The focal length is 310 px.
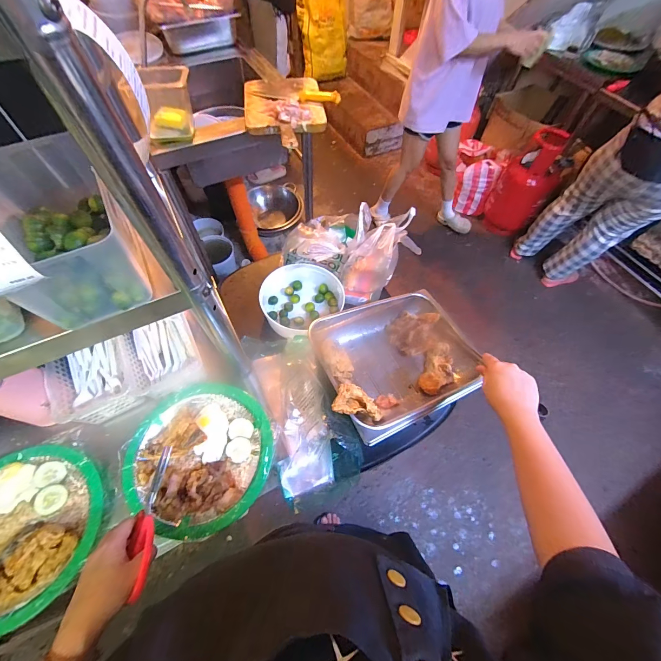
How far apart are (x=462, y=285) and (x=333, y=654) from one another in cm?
186.8

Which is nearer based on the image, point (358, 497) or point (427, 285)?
point (358, 497)

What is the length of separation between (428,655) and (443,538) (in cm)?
118.5

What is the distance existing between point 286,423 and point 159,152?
85.8 cm

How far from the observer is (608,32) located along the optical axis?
1.65 meters

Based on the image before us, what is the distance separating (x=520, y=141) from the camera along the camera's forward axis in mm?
1774

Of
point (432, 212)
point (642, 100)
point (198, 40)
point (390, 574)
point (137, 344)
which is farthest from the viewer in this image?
point (432, 212)

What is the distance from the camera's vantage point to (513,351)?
1628 millimetres

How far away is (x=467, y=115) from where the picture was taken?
4.735 feet

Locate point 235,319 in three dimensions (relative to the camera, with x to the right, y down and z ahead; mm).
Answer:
(-248, -29, 823)

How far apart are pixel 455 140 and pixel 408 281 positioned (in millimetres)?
725

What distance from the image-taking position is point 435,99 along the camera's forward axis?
4.289 feet

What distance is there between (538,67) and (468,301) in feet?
5.10

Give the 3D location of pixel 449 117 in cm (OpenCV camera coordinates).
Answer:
(52.2, -93.6, 138.2)

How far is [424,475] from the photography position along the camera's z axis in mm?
1314

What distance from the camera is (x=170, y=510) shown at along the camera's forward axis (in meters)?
0.51

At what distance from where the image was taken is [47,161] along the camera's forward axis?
1.383ft

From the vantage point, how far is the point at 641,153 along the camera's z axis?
1.16 m

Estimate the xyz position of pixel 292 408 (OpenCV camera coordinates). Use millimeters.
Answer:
(-82, 166, 672)

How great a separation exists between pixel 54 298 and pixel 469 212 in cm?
217.7

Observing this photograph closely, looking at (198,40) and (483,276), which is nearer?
(198,40)

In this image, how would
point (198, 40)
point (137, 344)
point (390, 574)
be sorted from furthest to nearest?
point (198, 40) > point (137, 344) > point (390, 574)

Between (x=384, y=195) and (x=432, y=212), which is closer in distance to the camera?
(x=384, y=195)
